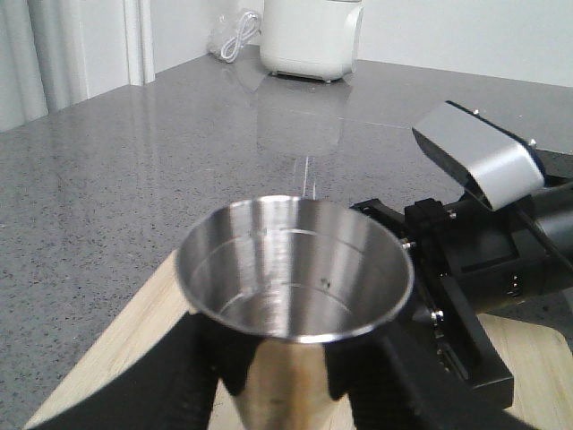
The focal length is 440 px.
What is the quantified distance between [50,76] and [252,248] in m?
0.635

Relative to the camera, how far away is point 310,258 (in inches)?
4.46

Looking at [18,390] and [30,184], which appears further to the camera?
[30,184]

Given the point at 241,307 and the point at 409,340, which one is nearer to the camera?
the point at 409,340

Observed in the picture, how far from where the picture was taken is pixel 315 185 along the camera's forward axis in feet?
1.643

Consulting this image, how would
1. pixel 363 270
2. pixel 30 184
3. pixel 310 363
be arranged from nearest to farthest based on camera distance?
pixel 310 363
pixel 363 270
pixel 30 184

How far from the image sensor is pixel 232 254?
11.1 cm

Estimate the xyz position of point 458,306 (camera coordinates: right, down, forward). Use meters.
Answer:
(0.079, 0.051, 0.205)

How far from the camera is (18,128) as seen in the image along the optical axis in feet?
1.844

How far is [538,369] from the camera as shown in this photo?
266 mm

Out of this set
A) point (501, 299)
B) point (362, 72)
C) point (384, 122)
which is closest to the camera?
point (501, 299)

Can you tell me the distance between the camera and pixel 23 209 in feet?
1.313

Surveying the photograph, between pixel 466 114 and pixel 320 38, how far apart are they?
741 millimetres

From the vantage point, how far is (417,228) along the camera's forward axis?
0.795 ft

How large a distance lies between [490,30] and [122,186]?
106.9 cm

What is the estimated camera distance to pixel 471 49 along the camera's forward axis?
118.4 centimetres

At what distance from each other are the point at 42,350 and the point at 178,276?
0.228 meters

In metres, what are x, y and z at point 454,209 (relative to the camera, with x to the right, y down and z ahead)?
(0.094, 0.007, 0.248)

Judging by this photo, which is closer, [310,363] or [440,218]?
[310,363]

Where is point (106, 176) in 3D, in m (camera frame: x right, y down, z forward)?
(-0.192, -0.021, 0.471)

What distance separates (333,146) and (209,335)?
0.550 meters

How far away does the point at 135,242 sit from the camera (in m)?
0.371

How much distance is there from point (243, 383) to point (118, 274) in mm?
269
